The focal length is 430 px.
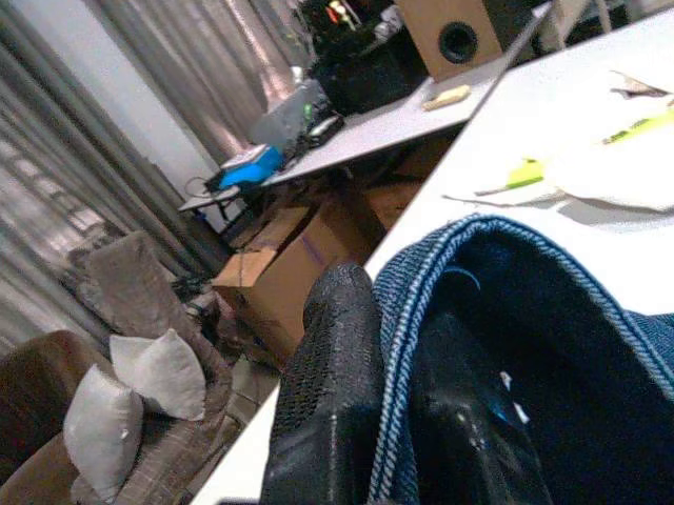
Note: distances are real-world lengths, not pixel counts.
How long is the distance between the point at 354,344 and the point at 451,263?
0.084ft

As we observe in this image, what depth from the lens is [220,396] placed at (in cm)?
113.7

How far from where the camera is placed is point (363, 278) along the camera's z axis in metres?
0.079

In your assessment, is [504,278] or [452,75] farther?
[452,75]

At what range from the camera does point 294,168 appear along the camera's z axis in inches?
54.60

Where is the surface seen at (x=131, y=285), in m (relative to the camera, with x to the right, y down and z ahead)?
(-0.554, 0.085, 1.139)

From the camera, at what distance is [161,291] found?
1.127 meters

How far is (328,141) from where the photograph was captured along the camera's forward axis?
4.619 ft

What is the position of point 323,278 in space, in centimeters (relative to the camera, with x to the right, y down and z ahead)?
(-0.3, 0.5, 8.3)

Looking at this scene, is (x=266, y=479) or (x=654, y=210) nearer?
(x=266, y=479)

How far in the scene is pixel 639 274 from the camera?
388 mm

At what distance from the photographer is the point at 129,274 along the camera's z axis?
3.676 feet

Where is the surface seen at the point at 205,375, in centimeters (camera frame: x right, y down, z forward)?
(-35.6, 32.4, 114.5)

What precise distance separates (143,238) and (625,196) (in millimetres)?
1027

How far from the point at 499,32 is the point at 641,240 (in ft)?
2.803

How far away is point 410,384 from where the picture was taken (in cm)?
6.2

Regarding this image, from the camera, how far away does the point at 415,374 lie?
0.204 feet

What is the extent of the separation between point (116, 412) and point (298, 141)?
3.193 ft

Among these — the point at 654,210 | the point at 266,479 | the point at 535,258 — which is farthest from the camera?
the point at 654,210

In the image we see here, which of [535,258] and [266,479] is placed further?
[535,258]

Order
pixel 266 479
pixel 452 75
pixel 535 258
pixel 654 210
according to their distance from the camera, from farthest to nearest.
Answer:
pixel 452 75, pixel 654 210, pixel 535 258, pixel 266 479

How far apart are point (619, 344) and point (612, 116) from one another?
0.628 meters

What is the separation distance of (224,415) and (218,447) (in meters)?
0.079
